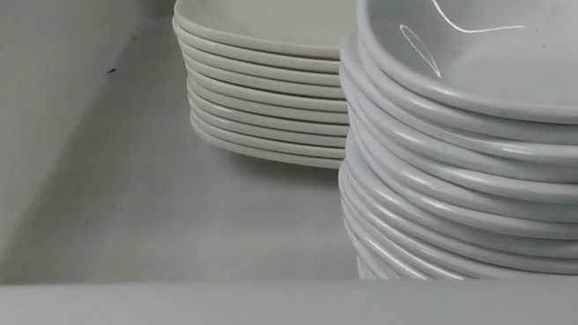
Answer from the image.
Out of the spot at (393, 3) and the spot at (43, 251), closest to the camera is the spot at (393, 3).
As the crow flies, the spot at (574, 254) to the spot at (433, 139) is 4.8 cm.
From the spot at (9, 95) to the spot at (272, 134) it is 13.8 cm.
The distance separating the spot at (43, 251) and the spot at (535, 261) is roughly 24.4 cm.
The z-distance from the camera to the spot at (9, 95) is 41.2 cm.
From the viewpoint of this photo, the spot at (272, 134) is 38.1 cm away.
